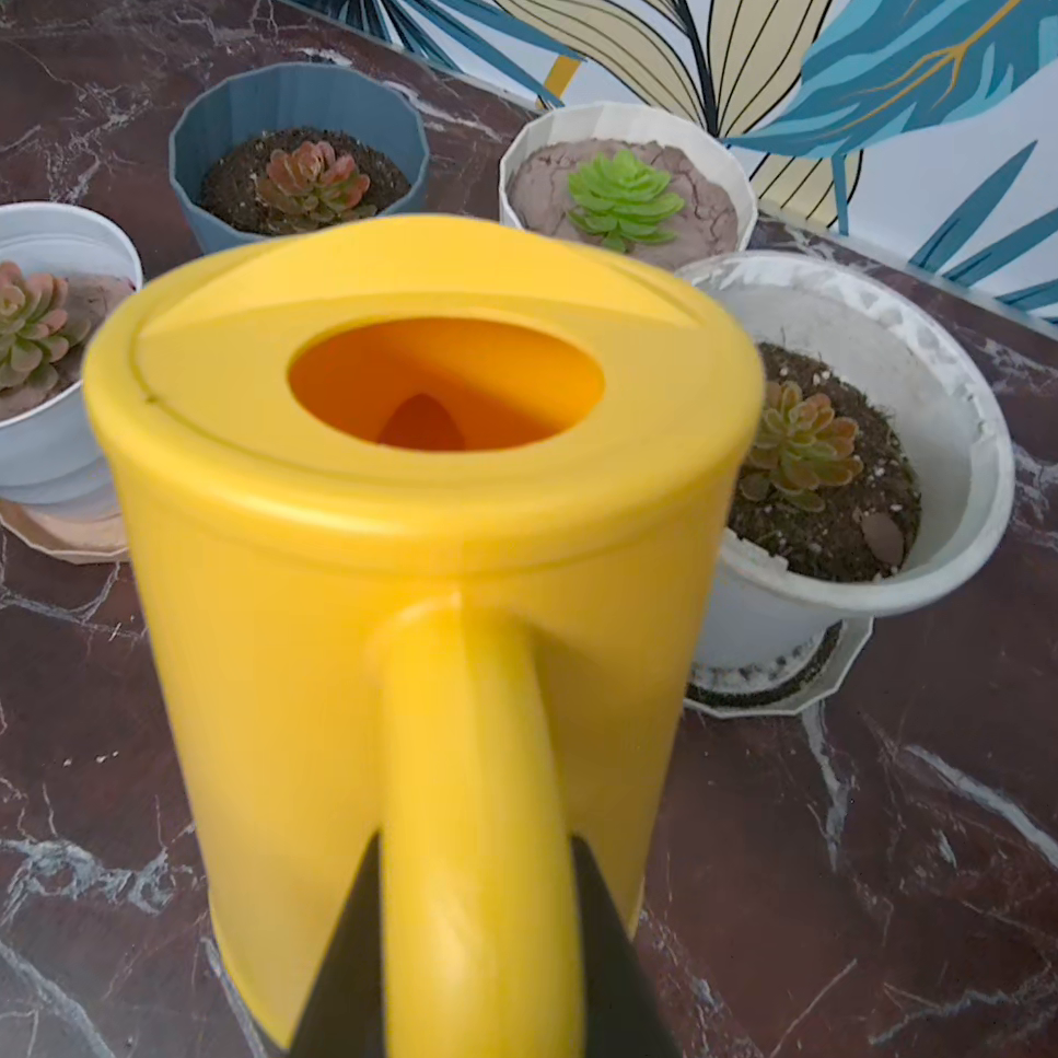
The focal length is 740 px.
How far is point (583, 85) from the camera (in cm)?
61.9
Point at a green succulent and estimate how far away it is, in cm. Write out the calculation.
Location: (619, 190)
Opposite edges: (574, 173), (661, 224)
Size in the image = √((661 − 574)² + (224 − 173)²) = 101 px
Real size ≈ 5.3 cm
Depth = focal length × real size ÷ size in the image = 740 × 5.3 ÷ 101 = 38.8 cm
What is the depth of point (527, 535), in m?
0.07
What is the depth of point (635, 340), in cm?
10.6
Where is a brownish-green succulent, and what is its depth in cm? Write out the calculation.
Location: (801, 454)
Opposite edges: (792, 504), (823, 393)
Size in the image = √((823 − 792)² + (504 − 393)²) = 115 px
Real size ≈ 5.2 cm
Depth = focal length × real size ÷ size in the image = 740 × 5.2 ÷ 115 = 33.5 cm
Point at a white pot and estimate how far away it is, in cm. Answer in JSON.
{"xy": [35, 458], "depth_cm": 33.2}
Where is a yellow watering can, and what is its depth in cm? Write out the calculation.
Location: (422, 368)
Opposite edges: (265, 1030), (462, 219)
Size in the image = √((462 − 265)² + (1030 − 219)²) = 835 px
Real size ≈ 13.3 cm
Depth = focal length × real size ÷ size in the image = 740 × 13.3 ÷ 835 = 11.8 cm
